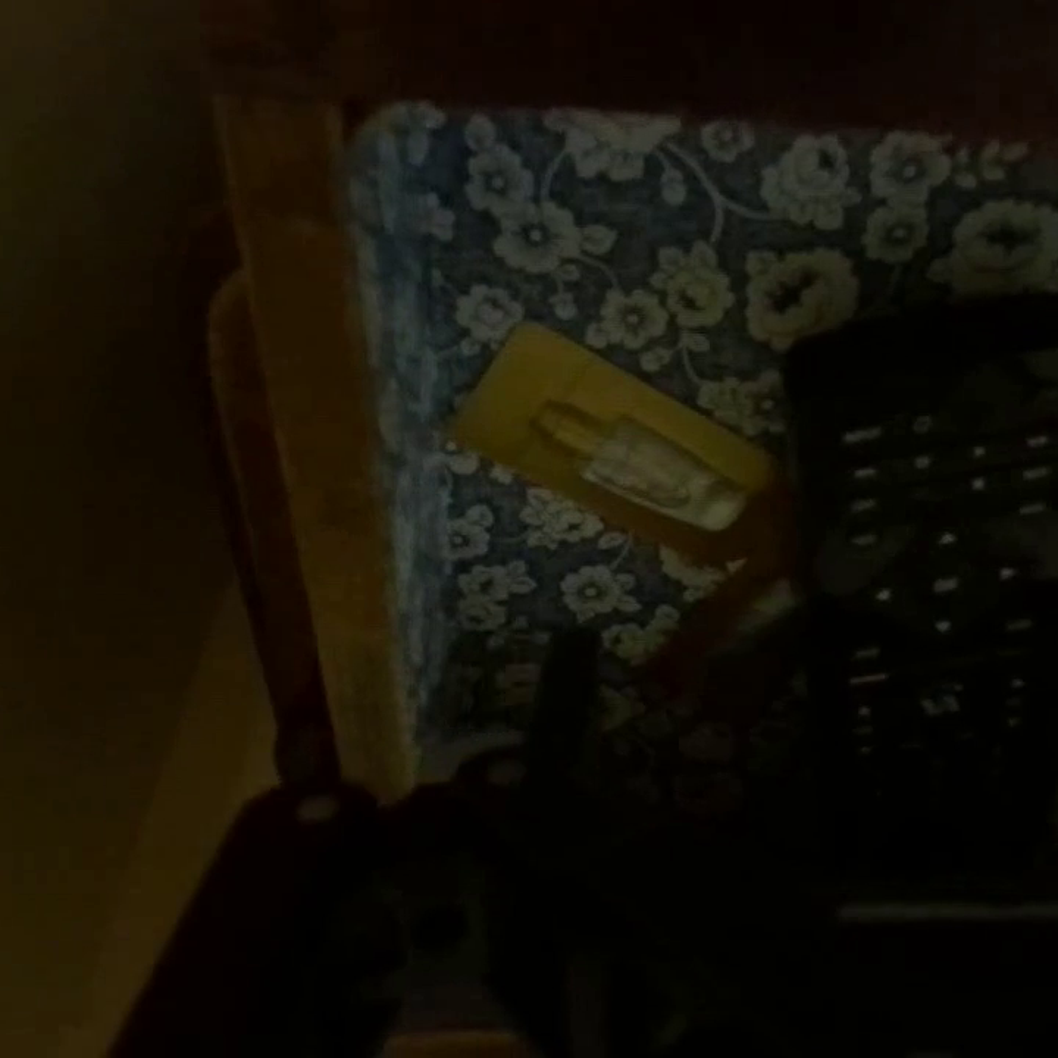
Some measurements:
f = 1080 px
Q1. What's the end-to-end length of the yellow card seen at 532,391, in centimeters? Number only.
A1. 7

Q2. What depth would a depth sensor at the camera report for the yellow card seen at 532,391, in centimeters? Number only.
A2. 20

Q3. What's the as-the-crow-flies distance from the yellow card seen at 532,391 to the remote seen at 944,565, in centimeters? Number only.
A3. 8

